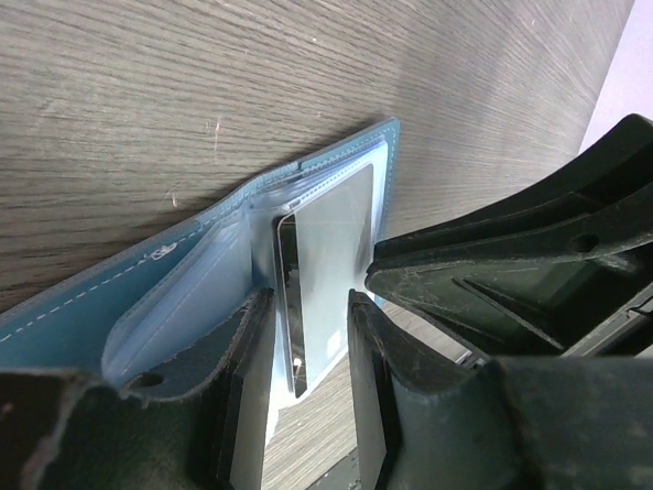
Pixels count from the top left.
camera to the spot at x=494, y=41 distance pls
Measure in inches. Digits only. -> 9.6
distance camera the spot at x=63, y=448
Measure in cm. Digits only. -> 3.0
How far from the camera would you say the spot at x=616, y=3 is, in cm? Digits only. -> 46.7
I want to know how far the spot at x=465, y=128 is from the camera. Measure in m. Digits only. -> 0.252
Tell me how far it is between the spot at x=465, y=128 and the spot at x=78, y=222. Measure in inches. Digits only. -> 8.5
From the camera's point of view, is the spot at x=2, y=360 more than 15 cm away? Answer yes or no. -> no
